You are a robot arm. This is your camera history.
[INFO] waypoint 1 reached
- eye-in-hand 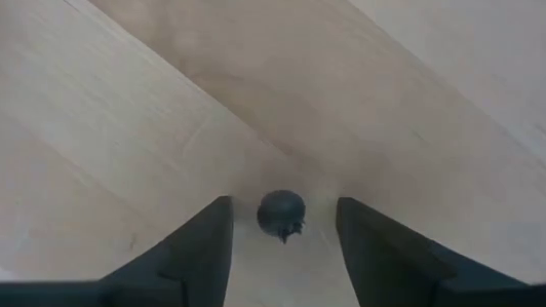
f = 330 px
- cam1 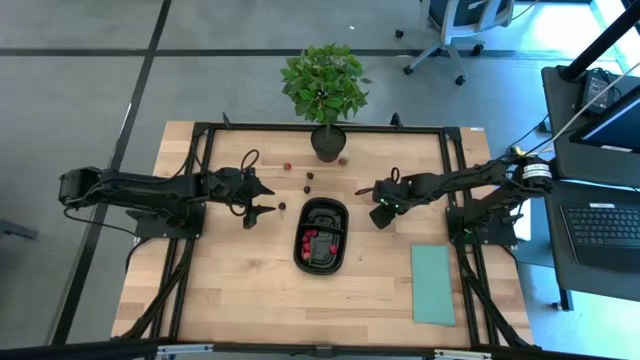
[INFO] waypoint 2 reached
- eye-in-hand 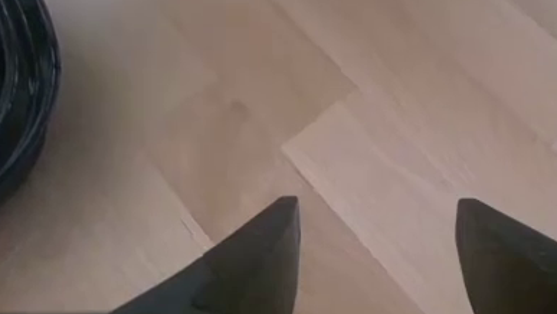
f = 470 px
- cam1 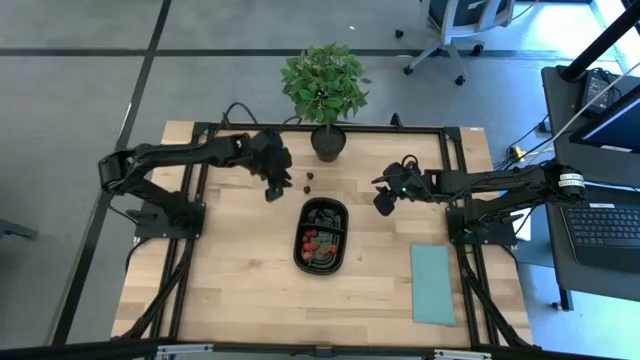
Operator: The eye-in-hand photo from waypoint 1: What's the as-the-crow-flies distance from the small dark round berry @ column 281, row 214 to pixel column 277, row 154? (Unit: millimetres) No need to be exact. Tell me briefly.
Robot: 19 millimetres or so.
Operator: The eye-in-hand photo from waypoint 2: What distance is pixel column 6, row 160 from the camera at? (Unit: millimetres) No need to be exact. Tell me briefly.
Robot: About 178 millimetres from the camera.
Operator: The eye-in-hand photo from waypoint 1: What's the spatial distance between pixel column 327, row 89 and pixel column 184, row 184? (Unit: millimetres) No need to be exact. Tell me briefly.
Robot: Approximately 55 millimetres.
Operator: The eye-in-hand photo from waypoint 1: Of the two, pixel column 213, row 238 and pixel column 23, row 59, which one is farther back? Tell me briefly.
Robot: That would be pixel column 23, row 59.
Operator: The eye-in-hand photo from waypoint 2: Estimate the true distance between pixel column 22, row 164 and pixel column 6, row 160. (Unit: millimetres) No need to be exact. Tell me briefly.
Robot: My estimate is 7 millimetres.
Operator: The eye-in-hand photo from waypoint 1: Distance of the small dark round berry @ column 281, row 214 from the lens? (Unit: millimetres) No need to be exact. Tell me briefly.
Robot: Depth: 100 millimetres.
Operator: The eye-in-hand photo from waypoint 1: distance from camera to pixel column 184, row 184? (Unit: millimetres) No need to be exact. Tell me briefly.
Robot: It's about 108 millimetres away.
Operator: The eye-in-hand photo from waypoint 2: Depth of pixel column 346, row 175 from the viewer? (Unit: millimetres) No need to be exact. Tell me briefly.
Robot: About 206 millimetres.
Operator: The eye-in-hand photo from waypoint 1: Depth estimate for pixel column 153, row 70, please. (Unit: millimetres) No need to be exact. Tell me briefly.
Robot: That's 103 millimetres.
